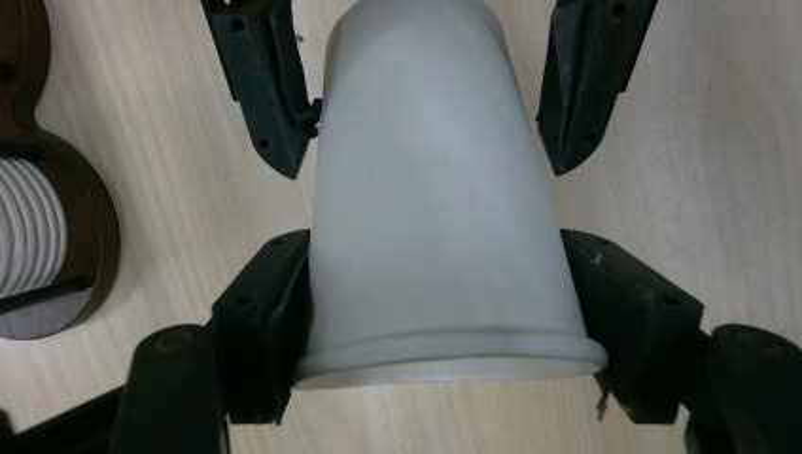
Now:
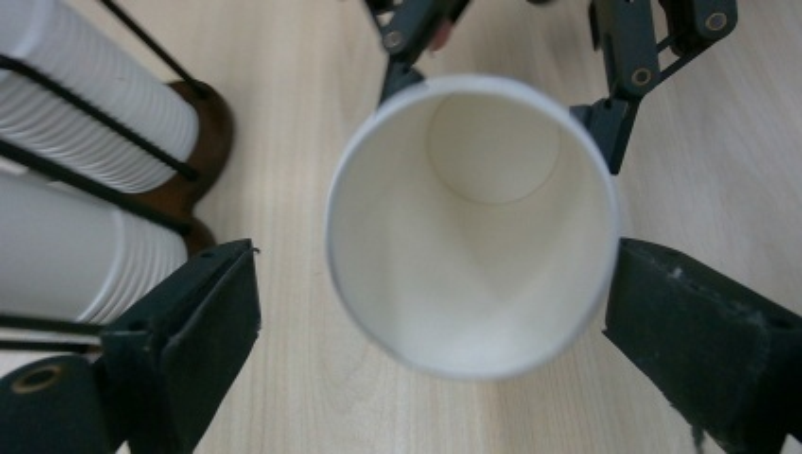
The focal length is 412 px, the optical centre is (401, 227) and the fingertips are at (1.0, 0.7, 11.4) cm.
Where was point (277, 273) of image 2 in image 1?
[177, 184]
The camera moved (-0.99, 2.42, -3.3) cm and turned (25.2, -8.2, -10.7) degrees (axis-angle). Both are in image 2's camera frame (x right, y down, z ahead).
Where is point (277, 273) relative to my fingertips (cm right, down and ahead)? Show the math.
Match in image 1: (177, 184)
Lens distortion: small
With the camera's turn undone = (177, 184) rotated by (-25.2, 8.2, 10.7) degrees = (238, 331)
Disparity in y = 331 - 273 = 58 px
Pixels from centre = 331 - 227 = 104 px
Depth = (focal length * move down - pixels from centre * move ahead) / disparity = (412 * 2.42 - 104 * (-3.3)) / 58 = (997.04 - (-343.2)) / 58 = 1340.24 / 58 = 23.1 cm
Right of the camera = (x - centre x) * depth / focal length = (277 - 401) * 23.1 / 412 = -7.0 cm
Down from the camera = (y - centre y) * depth / focal length = (273 - 227) * 23.1 / 412 = 2.6 cm
Offset = (right, down, depth) - fingertips = (-7.0, 2.6, 23.1) - (1.0, 0.7, 11.4) = (-8.0, 1.9, 11.7) cm
If I closed now, would that point be between the fingertips? no
